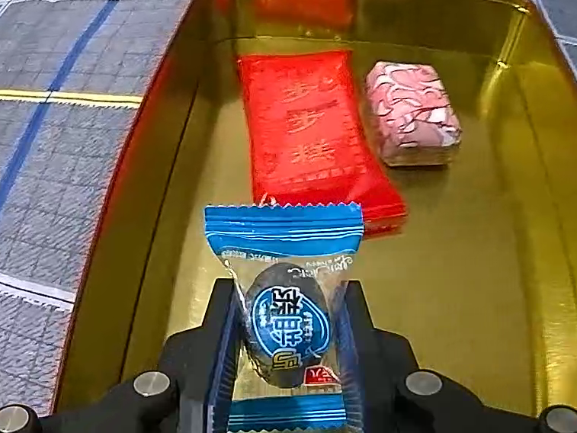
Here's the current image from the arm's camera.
Which is the more distant of the red packet at column 304, row 130 and the blue-wrapped egg snack?
red packet
How wide is the pink packet at column 415, row 111 where the fingers would close on it (cm)?
3.5
How far away does the pink packet at column 415, row 111 sit from the point where this was shot (cm)?
19.4
